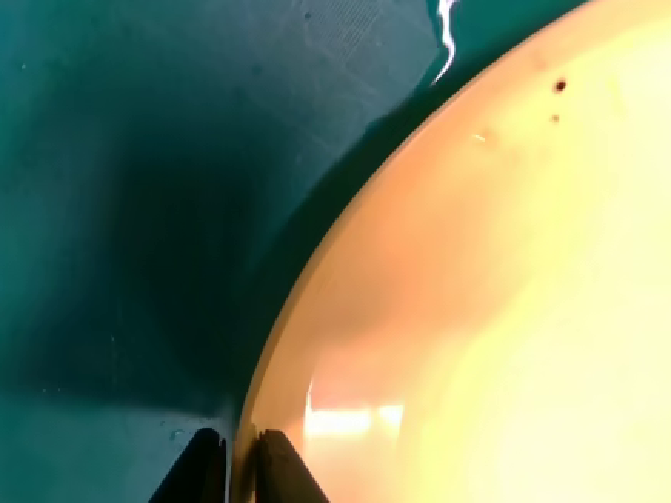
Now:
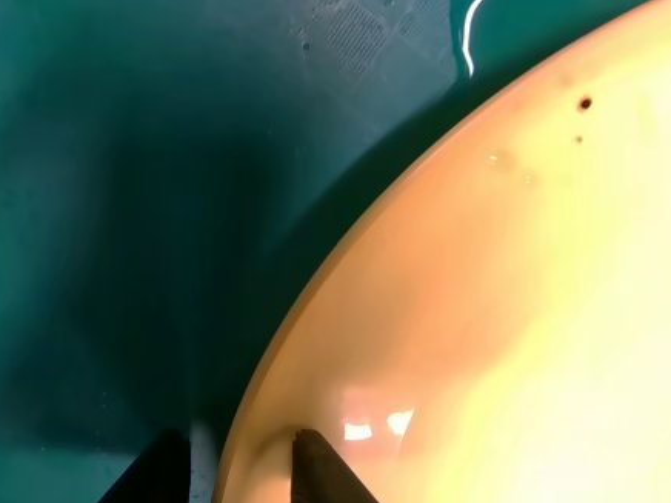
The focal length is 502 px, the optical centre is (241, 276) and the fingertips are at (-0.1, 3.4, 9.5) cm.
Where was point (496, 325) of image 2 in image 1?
[491, 287]
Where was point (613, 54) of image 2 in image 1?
[583, 40]
